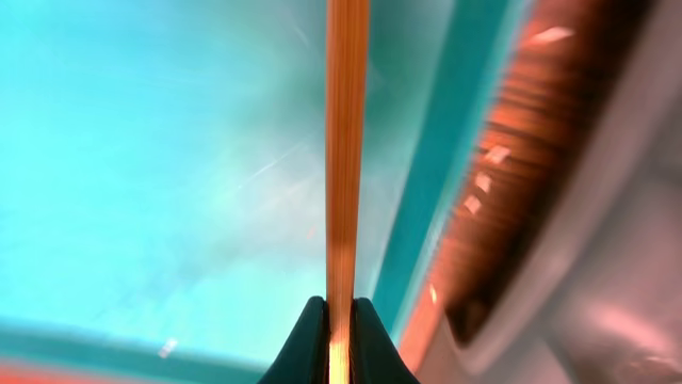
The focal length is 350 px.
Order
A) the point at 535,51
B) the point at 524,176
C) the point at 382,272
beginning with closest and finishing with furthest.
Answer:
the point at 535,51 → the point at 524,176 → the point at 382,272

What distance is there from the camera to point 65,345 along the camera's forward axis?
188mm

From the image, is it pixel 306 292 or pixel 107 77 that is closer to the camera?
pixel 107 77

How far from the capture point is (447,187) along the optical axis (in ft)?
0.390

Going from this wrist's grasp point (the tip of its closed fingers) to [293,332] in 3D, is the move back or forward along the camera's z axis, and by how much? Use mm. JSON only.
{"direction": "back", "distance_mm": 22}

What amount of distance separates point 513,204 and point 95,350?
0.733 ft

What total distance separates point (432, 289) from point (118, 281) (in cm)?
14.4

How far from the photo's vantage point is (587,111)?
107 millimetres

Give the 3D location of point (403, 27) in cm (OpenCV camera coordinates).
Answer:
(1.9, -4.7, 9.9)

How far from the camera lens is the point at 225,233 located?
14.2 cm

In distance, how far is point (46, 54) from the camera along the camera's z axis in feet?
0.359

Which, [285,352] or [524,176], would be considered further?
[524,176]

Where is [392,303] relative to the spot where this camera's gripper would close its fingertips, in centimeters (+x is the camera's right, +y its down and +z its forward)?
(2.4, 1.4, 5.5)

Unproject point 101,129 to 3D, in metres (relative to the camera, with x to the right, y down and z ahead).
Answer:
(-0.084, -0.022, 0.122)

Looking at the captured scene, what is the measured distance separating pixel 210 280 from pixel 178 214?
0.036 metres

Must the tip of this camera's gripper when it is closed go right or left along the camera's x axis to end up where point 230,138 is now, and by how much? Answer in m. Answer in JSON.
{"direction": "left", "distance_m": 0.037}

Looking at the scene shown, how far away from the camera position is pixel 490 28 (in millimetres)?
95

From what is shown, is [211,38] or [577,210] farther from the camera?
[577,210]

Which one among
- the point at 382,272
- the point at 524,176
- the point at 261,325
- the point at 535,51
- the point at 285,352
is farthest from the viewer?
the point at 261,325

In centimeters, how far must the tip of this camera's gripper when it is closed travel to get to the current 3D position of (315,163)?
5.3

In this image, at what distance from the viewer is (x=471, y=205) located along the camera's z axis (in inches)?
5.04

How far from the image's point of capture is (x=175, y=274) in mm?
156

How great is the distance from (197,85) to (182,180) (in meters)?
0.038

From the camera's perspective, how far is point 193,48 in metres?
0.105

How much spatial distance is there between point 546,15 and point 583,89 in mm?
26

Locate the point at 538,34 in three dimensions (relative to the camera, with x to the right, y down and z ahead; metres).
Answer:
(0.057, -0.044, 0.097)

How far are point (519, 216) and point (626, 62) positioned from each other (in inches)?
2.27
